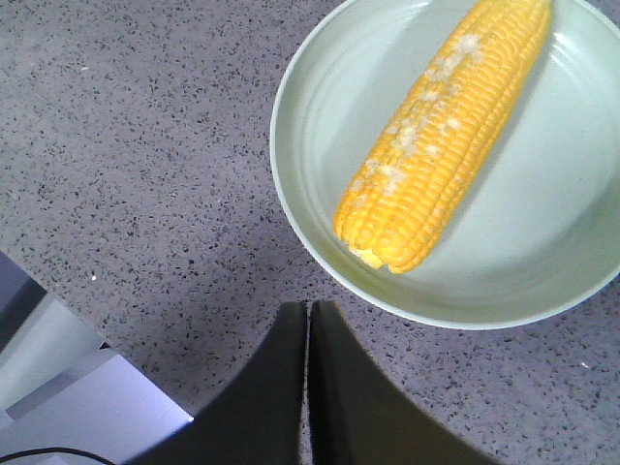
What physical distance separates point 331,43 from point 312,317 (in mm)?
198

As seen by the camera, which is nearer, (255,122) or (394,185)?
(394,185)

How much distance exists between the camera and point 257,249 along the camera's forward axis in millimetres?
261

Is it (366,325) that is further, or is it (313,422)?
(366,325)

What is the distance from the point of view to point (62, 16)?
0.309 metres

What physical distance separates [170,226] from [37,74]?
0.136 metres

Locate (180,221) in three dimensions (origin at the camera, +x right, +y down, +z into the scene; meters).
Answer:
(-0.072, 0.002, 0.269)

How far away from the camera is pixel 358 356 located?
0.296ft

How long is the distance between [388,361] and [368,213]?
8.0cm

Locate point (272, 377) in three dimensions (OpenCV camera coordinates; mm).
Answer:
(-6, 27, 82)

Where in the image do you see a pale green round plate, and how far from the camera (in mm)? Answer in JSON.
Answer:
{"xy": [320, 155], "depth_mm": 266}

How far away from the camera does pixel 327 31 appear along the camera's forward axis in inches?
10.30

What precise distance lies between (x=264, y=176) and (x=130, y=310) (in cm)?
10.3

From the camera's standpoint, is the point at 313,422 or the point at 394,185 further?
the point at 394,185

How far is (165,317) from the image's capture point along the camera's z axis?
0.260 meters

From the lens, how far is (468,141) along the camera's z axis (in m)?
0.222

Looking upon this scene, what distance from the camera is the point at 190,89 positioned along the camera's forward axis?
0.288 metres

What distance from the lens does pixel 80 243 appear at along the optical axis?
0.904 ft
